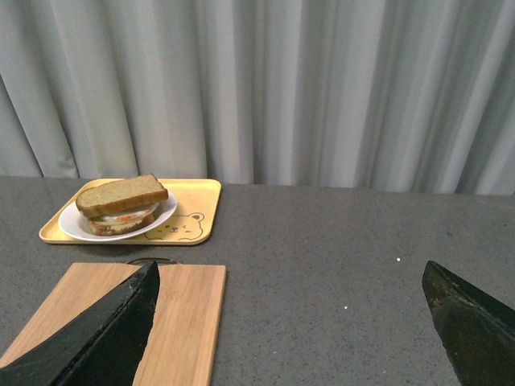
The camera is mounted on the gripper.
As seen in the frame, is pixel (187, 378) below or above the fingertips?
Below.
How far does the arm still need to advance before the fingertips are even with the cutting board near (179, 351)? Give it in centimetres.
Approximately 14.8 centimetres.
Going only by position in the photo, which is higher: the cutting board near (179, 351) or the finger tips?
The finger tips.
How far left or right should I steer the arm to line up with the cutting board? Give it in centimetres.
9.7 centimetres to the left.
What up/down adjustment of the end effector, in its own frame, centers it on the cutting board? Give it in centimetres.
26.3 centimetres down.
